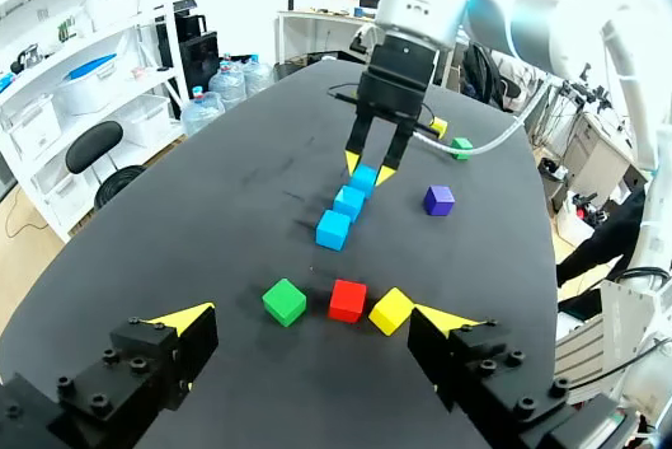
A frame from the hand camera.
- Does the blue cube near (332, 229) surpass 5 cm in width?
- no
- Guess how far the yellow cube near (394, 307) is from the lens. Measure in cm.
- 22.9 cm
- distance the yellow cube near (394, 307) and the purple cube near (440, 199)
Measure in cm.
- 17.1 cm
